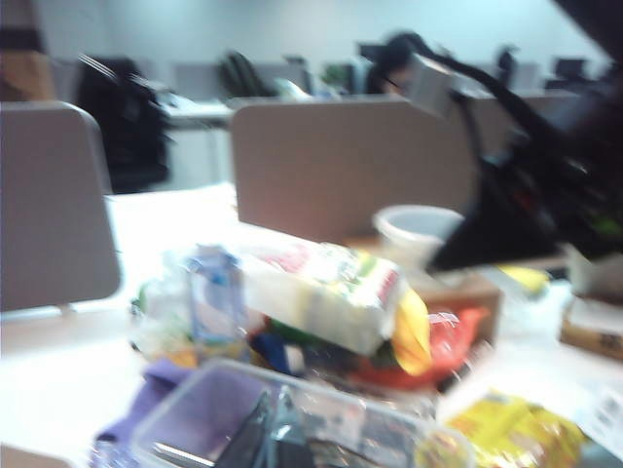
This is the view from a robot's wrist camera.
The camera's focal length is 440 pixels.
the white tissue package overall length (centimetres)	18.4
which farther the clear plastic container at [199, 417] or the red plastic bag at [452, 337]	red plastic bag
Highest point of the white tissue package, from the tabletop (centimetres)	19.3
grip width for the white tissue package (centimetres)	12.0
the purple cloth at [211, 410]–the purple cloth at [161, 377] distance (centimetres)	6.9
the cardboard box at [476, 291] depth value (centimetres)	66.1
